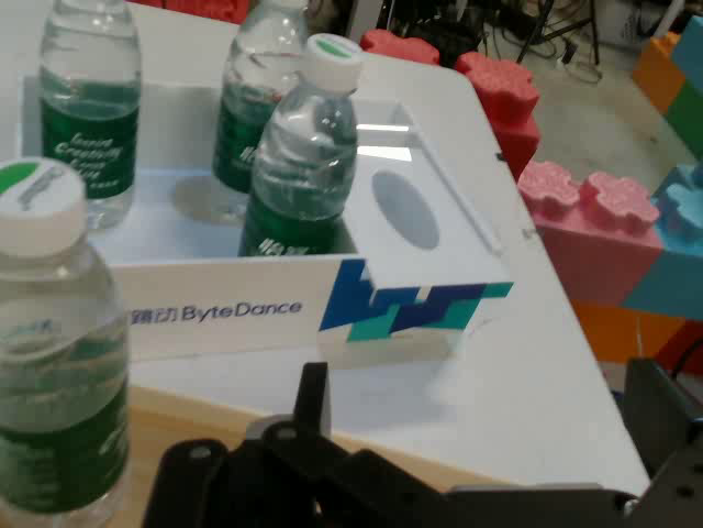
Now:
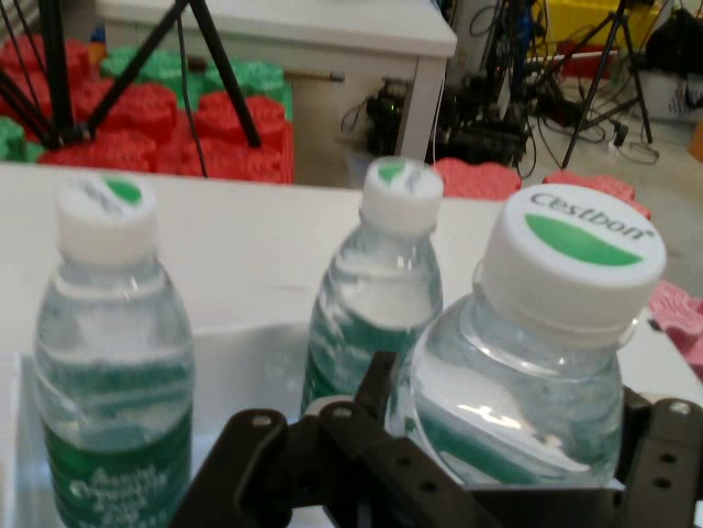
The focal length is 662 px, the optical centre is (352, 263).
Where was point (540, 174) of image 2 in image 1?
hidden
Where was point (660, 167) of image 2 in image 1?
[601, 87]
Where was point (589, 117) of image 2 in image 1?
[543, 32]
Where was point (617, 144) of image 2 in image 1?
[565, 61]
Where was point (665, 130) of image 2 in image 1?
[613, 54]
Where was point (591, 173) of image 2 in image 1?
[535, 85]
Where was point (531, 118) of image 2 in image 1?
[487, 25]
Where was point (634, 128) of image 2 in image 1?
[584, 48]
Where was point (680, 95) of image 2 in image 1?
[633, 22]
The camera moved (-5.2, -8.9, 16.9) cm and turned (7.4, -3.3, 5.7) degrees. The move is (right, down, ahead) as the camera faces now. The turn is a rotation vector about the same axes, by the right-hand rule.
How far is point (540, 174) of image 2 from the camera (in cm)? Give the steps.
Match in image 1: hidden, so can't triangulate
Depth by eye ≈ 202.7 cm
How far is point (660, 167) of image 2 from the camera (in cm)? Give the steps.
Match in image 1: (601, 87)
Lens distortion: small
Corrected for the turn = (601, 87) rotated by (-7.4, 3.3, -5.7) degrees = (623, 148)
Shift in x = 623 - 660 = -37 px
Pixels from centre = 623 - 352 = 271 px
Depth = (focal length × move right - pixels from centre × move ahead) / shift = (662 × (-5.2) - 271 × 16.9) / (-37) = (-3442.4 - 4579.9) / (-37) = -8022.3 / (-37) = 216.8 cm
